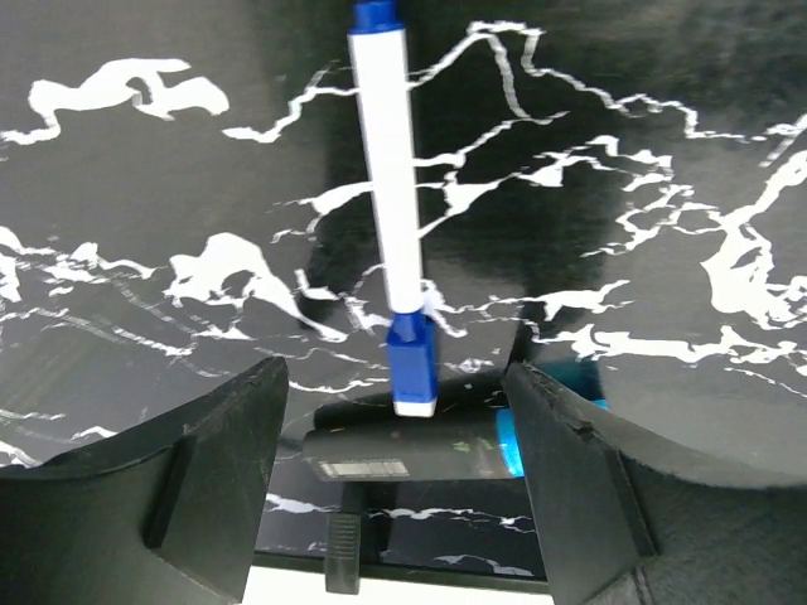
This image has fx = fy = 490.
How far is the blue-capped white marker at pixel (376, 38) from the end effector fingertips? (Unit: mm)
roughly 90 millimeters
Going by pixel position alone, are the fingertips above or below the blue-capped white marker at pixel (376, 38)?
below
